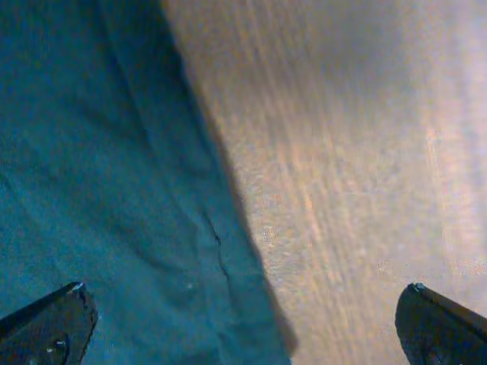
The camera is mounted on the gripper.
Question: Question for the scene: gripper goes 3 centimetres ahead in its facing direction — is the cloth at (x=75, y=193) still beyond it?
Answer: yes

Question: For the cloth at (x=75, y=193), what's the left/right correction for the gripper? (in cm)
Answer: 7.7 centimetres to the left

